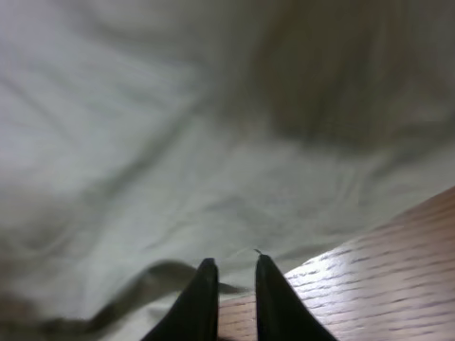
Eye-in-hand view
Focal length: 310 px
> How far is the cloth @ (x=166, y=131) in front of your fingers, counting only the direction they point? Answer in cm.
7.8
> Looking at the wrist feed, should the fingers be moved up or down to point at the cloth?
up
> What's the sideways correction so the jaws line up with the cloth? Answer in cm. Count right as positive.
-3.5
